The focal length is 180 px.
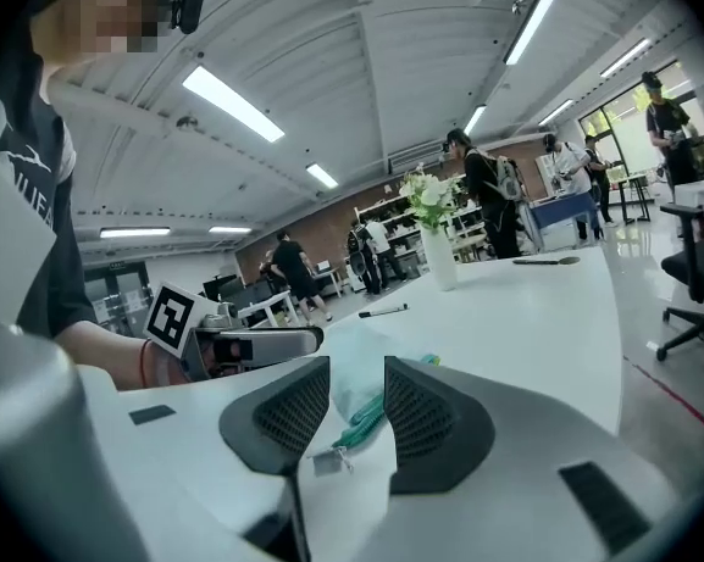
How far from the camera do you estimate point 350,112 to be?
2053 mm

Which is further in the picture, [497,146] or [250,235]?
[250,235]

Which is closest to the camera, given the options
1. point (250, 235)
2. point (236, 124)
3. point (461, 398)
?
point (461, 398)

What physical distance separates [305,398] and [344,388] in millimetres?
154

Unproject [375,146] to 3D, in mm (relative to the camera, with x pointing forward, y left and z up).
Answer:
(3212, -465, 2729)

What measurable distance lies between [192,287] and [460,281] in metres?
6.018

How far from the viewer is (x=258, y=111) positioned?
46.78 inches

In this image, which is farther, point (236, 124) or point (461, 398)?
point (236, 124)

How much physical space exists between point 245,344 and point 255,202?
4.649m

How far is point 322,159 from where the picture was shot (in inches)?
122.15

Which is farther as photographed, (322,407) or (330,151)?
(330,151)

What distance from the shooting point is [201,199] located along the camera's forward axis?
2.698 meters

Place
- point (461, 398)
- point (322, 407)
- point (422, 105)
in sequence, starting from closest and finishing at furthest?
point (461, 398) → point (322, 407) → point (422, 105)

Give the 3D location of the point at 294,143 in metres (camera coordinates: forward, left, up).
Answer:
(2.367, 0.903, 2.118)

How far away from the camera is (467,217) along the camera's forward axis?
378.0 cm

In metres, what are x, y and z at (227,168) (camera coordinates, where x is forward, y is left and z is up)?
(2.286, 1.962, 1.721)

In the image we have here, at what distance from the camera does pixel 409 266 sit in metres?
4.234

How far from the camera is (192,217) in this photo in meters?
3.108

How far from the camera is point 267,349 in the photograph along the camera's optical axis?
0.595ft

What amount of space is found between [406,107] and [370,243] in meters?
2.512

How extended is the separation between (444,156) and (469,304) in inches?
196.30

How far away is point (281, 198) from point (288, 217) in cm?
84.3

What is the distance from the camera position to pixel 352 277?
15.542 feet
